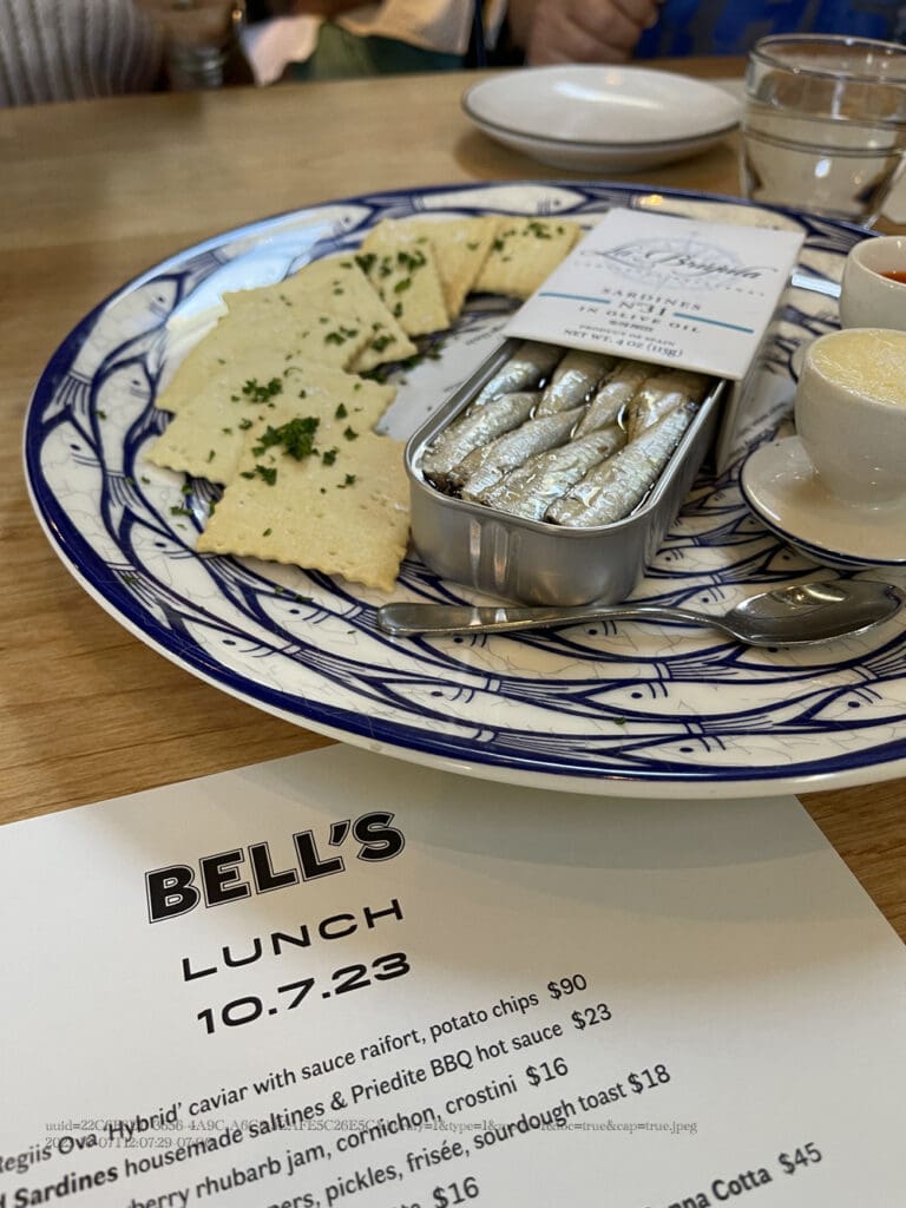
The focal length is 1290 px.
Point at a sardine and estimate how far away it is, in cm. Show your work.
Pixel: (622, 476)
Endpoints: (563, 524), (696, 408)
Size in the image = √((696 − 563)² + (524 − 408)²) = 176 px
Physical size ≈ 4.6 cm
Distance = focal length × physical size / size in the image = 1290 × 4.6 / 176 = 33.7 cm
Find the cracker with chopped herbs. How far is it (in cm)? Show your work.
Pixel: (253, 406)
Endpoints: (149, 450), (393, 387)
Size in the image = √((393 − 149)² + (450 − 387)²) = 252 px
Physical size ≈ 7.8 cm
Distance = focal length × physical size / size in the image = 1290 × 7.8 / 252 = 39.9 cm
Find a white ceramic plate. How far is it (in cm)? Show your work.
Pixel: (601, 116)
Endpoints: (463, 106), (739, 120)
Size in the image = √((739 − 463)² + (120 − 106)²) = 276 px
Physical size ≈ 13.4 cm
Distance = focal length × physical size / size in the image = 1290 × 13.4 / 276 = 62.6 cm
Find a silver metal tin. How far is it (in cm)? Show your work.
Pixel: (546, 544)
Endpoints: (413, 532), (676, 512)
Size in the image = √((676 − 413)² + (532 − 512)²) = 264 px
Physical size ≈ 6.8 cm
Distance = focal length × physical size / size in the image = 1290 × 6.8 / 264 = 33.2 cm
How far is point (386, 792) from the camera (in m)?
0.310
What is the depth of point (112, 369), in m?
0.420
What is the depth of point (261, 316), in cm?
44.1
